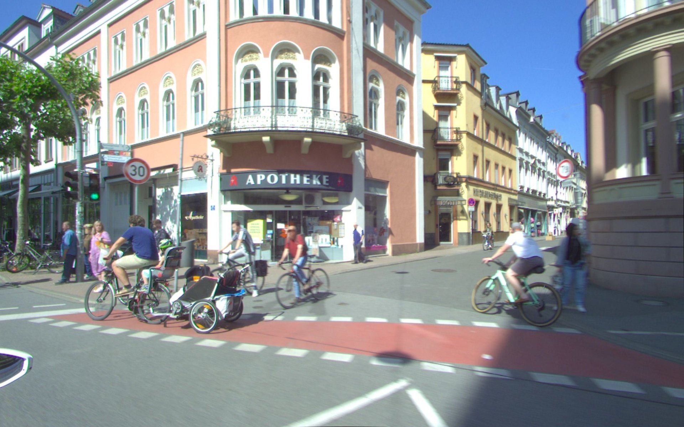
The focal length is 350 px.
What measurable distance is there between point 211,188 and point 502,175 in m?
25.6

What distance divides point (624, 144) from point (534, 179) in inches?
1336

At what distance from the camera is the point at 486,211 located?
28519 millimetres

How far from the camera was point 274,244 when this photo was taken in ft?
49.3

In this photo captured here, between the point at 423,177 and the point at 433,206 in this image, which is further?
the point at 433,206

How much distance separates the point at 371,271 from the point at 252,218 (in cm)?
802

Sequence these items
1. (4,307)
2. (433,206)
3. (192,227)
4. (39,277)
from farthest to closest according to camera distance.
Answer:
(433,206) > (192,227) > (39,277) > (4,307)

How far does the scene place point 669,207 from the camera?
7.32 m

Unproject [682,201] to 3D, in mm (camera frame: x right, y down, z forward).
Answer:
(7034, -367, 7237)

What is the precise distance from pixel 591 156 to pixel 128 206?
2109 centimetres

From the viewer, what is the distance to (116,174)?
63.9 feet

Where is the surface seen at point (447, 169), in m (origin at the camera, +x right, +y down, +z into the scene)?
(8.75, -4.03, 29.06)

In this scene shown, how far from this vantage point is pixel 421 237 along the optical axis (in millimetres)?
19897

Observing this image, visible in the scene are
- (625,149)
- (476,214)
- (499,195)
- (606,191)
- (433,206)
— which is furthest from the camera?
(499,195)

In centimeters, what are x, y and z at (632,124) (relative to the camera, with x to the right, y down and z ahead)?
(761, -242, 917)

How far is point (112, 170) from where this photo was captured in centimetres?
1967

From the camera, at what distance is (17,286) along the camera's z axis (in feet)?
31.1

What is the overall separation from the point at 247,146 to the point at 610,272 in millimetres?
12538

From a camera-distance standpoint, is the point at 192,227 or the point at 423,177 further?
the point at 423,177

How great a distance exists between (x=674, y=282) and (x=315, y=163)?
37.1ft

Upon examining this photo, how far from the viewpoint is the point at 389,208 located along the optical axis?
17699 mm

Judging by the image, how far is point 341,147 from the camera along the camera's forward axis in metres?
15.1

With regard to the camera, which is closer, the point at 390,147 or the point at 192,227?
the point at 192,227
